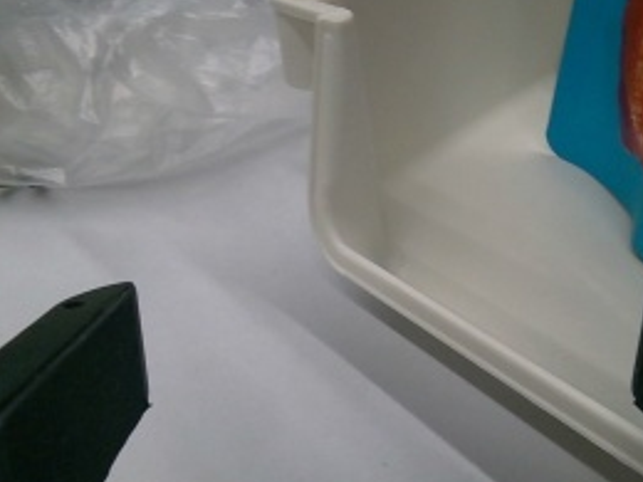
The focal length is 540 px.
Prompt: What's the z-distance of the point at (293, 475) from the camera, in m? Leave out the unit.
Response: 0.128

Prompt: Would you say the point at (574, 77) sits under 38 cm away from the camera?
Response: yes

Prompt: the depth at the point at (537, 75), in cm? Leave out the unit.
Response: 25.0

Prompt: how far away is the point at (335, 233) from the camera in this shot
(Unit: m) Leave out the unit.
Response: 0.147

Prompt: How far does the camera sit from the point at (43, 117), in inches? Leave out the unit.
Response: 7.6

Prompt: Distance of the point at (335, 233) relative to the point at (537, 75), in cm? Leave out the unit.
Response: 16.0

